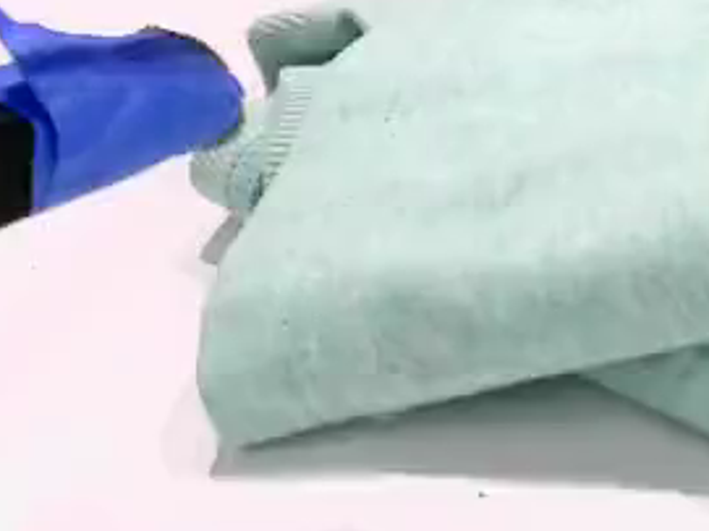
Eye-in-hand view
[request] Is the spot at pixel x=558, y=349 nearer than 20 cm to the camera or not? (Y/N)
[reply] Y
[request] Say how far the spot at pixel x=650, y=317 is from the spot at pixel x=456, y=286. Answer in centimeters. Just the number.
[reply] 2.2
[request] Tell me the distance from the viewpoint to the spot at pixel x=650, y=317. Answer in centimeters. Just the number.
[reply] 12.2
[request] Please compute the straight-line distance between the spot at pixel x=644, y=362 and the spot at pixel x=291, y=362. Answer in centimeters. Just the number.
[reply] 4.2
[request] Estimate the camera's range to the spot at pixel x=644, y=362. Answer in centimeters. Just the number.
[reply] 13.1
